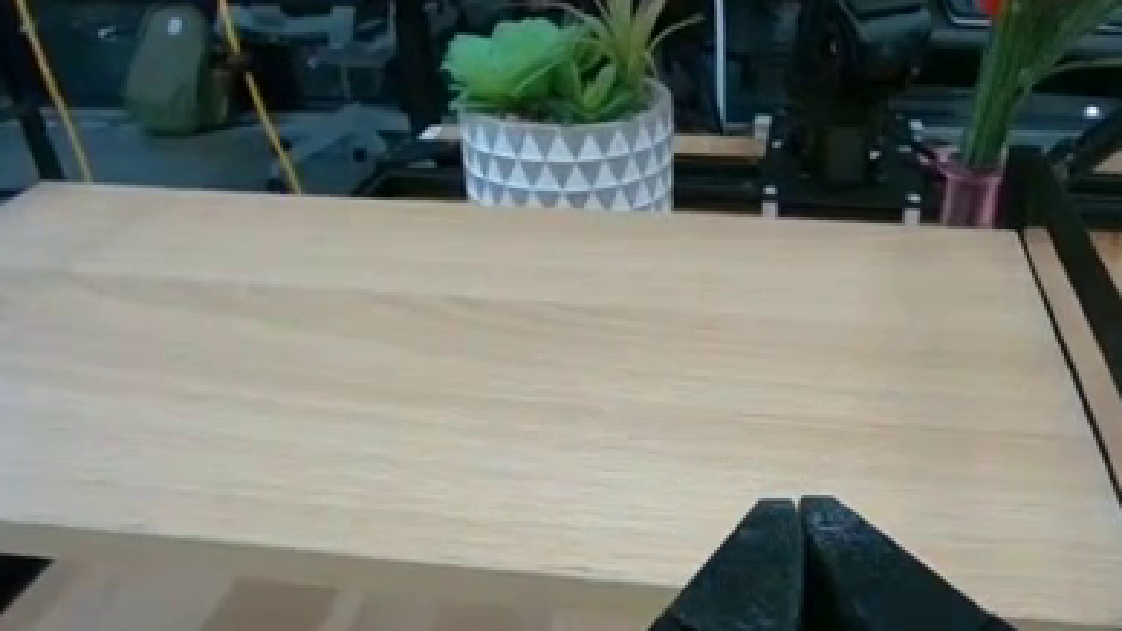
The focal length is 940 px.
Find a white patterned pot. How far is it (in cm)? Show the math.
Position in the image: (536, 166)
Edges: (464, 146), (672, 146)
Span in the image = 672 − 464 = 208 px
Actual span ≈ 12.5 cm
Distance from the camera = focal length × actual span / span in the image = 940 × 12.5 / 208 = 56.5 cm
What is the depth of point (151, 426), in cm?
25.1
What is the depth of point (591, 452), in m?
0.242
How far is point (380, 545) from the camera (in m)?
0.214
